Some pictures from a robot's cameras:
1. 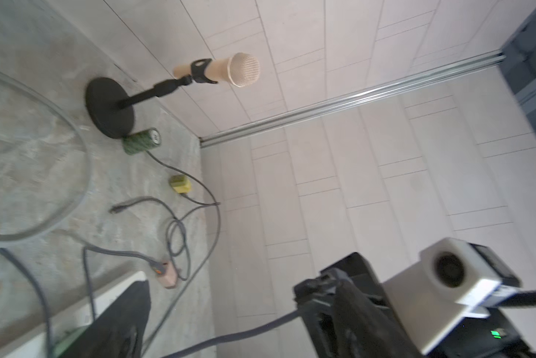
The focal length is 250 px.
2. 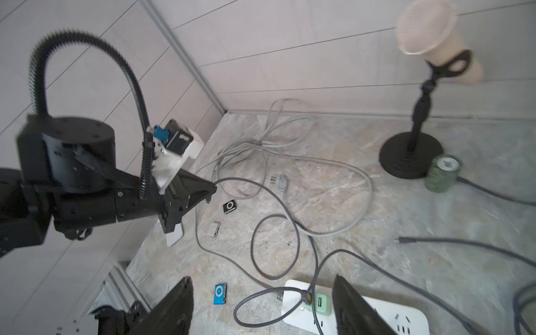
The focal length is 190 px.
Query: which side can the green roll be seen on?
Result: right
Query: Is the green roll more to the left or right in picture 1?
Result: left
